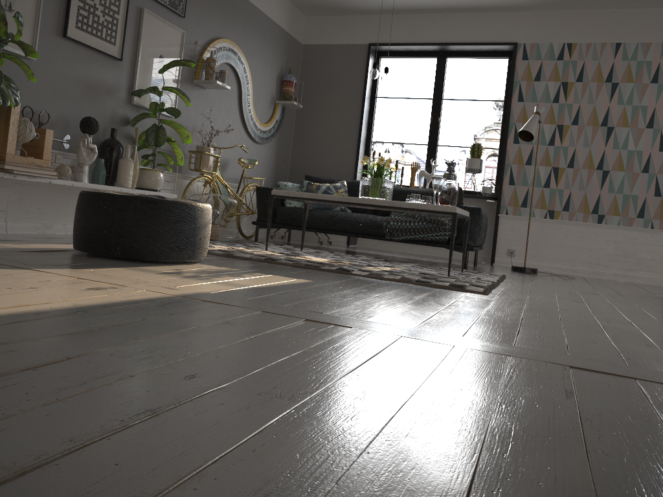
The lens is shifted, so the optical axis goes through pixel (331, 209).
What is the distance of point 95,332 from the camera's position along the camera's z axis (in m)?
1.37

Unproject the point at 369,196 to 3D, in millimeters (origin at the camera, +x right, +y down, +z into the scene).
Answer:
(296, -101, 4473)

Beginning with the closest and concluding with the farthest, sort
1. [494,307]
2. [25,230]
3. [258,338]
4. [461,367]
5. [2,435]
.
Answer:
[2,435] < [461,367] < [258,338] < [494,307] < [25,230]

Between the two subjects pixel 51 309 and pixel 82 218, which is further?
pixel 82 218

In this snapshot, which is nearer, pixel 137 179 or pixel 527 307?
pixel 527 307

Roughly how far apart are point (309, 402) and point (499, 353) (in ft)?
2.65

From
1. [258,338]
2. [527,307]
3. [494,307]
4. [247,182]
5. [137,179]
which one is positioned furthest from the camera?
[247,182]

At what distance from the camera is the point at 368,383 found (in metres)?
1.19

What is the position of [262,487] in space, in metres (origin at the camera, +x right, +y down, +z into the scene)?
(-0.08, 0.34, 0.69)

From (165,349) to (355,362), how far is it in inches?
17.2

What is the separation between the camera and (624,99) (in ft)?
20.7

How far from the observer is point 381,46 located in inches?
287

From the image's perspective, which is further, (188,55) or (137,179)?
(188,55)

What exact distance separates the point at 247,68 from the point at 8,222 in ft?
10.8

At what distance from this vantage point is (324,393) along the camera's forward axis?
3.59ft

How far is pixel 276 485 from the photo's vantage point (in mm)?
701

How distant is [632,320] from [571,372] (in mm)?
1505

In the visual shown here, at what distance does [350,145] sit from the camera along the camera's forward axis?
7.40m

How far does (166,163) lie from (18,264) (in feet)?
9.71

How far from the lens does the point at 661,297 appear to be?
452 cm

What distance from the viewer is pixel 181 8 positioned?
5200mm

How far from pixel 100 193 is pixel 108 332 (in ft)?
5.63

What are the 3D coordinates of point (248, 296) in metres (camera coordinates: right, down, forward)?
(-0.32, 0.33, 2.19)
